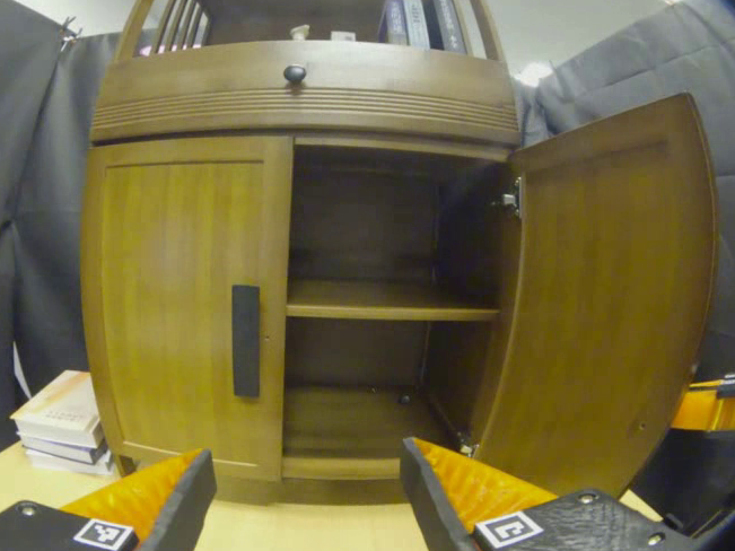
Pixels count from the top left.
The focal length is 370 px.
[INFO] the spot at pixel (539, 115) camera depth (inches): 48.0
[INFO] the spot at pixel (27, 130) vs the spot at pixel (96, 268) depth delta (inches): 10.4
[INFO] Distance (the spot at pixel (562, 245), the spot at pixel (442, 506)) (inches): 13.1
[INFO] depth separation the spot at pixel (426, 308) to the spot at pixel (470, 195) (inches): 5.1
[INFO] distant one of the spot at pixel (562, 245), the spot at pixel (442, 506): spot at pixel (562, 245)
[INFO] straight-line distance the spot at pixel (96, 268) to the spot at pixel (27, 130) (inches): 34.8
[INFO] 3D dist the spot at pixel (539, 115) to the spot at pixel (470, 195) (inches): 39.3
